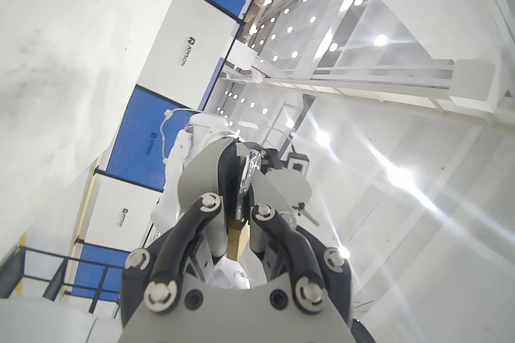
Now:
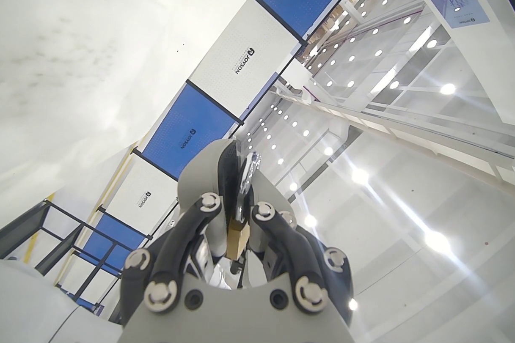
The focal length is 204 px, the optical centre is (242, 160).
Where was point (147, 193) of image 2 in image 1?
[124, 210]
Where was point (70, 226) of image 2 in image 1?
[53, 265]
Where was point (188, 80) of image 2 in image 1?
[137, 84]
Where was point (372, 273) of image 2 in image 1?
[354, 221]
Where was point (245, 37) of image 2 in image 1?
[183, 27]
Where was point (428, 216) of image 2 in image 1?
[389, 158]
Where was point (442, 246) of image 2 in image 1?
[406, 181]
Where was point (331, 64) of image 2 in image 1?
[272, 39]
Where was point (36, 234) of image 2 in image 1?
[20, 284]
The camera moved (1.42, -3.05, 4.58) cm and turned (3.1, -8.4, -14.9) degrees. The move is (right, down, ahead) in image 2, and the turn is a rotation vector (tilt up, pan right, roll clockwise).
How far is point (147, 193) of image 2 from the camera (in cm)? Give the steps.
Same point in image 1: (124, 210)
Lens distortion: small
With the camera's turn undone = (124, 210) rotated by (-3.1, 8.4, 14.9) degrees = (150, 191)
Shift in x = 150 - 147 = 3 px, too small to triangulate
Depth by eye: about 408.7 cm
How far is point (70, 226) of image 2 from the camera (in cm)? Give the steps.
Same point in image 1: (53, 265)
Lens distortion: too large to triangulate
Depth by eye: about 298.9 cm
